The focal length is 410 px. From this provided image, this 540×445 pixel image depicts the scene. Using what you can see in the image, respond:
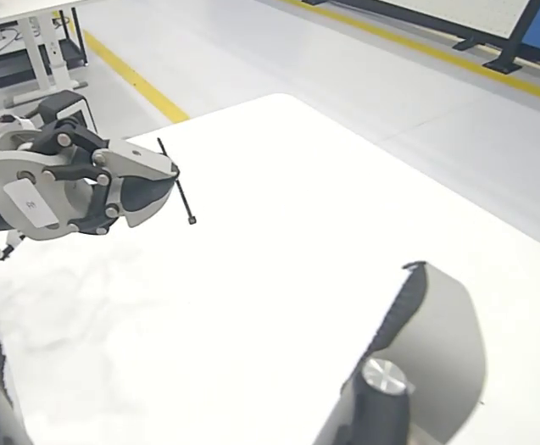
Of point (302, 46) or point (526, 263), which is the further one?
point (302, 46)

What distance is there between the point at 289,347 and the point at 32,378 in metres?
0.251

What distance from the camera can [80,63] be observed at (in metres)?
2.241

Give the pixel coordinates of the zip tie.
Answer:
[178,183]

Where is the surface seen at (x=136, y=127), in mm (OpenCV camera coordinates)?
(-656, -464, 1854)

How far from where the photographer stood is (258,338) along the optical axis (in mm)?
379

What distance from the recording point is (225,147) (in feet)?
2.045

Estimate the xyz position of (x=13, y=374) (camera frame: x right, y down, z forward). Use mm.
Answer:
(-241, 144, 305)

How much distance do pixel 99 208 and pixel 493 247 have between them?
1.483 ft

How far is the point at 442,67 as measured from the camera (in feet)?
7.769

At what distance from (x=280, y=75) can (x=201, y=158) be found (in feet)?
5.957

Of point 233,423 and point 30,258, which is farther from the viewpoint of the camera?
point 30,258

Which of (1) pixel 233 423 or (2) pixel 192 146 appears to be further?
(2) pixel 192 146

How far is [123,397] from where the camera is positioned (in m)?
0.311

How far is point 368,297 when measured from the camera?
1.435ft

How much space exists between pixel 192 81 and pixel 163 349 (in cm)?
206.4

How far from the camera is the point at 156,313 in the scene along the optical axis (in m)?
0.383

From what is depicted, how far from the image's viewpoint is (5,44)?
228.8 cm
